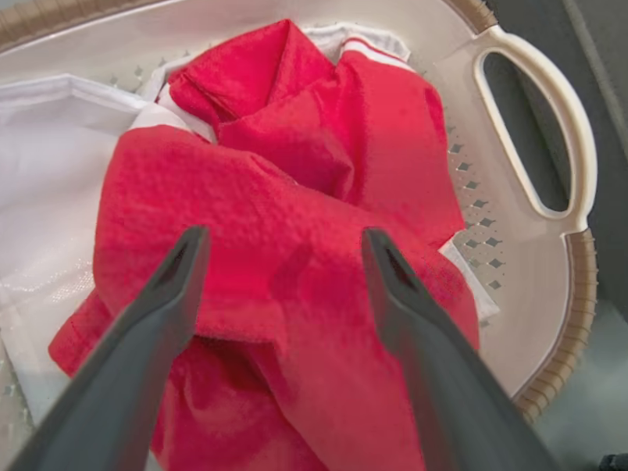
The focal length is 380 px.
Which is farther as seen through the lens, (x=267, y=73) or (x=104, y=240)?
(x=267, y=73)

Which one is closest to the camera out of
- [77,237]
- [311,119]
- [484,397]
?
[484,397]

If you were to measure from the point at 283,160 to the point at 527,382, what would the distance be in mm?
156

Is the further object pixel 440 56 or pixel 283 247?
pixel 440 56

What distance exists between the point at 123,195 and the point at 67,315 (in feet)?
0.276

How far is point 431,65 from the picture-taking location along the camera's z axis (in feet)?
0.726

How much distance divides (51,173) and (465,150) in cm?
22.6

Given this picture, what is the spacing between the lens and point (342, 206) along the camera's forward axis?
5.73 inches

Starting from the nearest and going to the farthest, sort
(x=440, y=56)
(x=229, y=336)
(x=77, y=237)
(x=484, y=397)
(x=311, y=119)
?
(x=484, y=397) → (x=229, y=336) → (x=311, y=119) → (x=77, y=237) → (x=440, y=56)

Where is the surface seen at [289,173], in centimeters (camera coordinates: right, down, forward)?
(-1.1, -2.7, 16.4)

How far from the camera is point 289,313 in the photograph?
5.45 inches

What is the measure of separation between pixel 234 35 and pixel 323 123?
64 millimetres

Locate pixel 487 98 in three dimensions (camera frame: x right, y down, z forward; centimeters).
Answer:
(9.5, -7.6, 21.5)

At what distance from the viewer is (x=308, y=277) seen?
138mm

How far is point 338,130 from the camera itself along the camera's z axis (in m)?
0.173

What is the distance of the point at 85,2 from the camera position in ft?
0.399

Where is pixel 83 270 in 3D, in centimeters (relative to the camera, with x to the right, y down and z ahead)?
(-12.0, 1.9, 18.8)

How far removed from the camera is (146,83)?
0.548 feet

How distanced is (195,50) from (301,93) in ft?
0.184

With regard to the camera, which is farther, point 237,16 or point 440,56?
point 440,56

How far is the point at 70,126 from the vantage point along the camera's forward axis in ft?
0.513

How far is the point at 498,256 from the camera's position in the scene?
24.1 cm

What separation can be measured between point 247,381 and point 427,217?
110 millimetres
